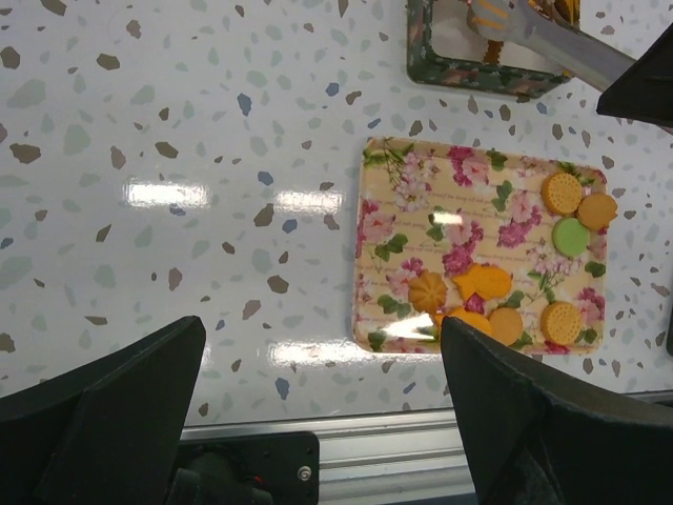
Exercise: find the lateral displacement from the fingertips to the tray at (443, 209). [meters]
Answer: right by 0.115m
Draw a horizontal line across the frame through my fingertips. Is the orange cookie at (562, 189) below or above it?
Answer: above
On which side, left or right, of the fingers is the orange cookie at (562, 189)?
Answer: right
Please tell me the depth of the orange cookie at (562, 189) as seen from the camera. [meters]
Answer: 0.453m
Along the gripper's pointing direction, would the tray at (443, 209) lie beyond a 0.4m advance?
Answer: nope
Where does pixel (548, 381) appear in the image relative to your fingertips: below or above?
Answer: below
